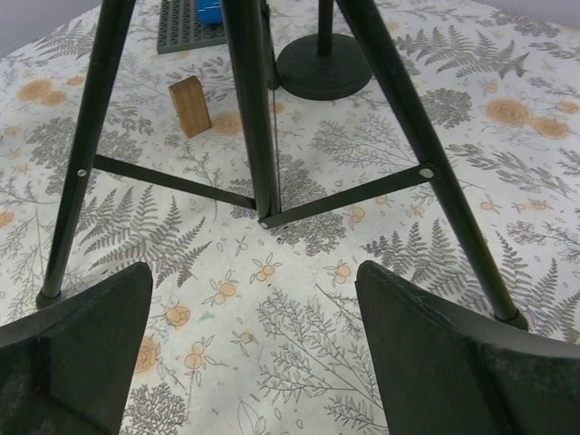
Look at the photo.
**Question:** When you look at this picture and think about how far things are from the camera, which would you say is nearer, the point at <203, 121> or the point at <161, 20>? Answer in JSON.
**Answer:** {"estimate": "point at <203, 121>"}

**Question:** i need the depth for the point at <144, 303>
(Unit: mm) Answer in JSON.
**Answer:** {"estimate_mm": 136}

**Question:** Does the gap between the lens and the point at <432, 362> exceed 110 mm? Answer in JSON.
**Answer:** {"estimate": false}

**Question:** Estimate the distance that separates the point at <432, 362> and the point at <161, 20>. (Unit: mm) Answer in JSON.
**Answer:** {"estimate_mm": 597}

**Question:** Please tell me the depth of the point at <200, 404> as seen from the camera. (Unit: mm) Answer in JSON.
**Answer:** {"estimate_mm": 264}

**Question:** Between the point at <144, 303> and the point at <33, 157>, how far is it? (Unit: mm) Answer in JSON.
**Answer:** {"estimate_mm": 375}

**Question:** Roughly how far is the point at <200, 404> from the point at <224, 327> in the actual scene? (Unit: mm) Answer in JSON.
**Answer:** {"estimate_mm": 56}

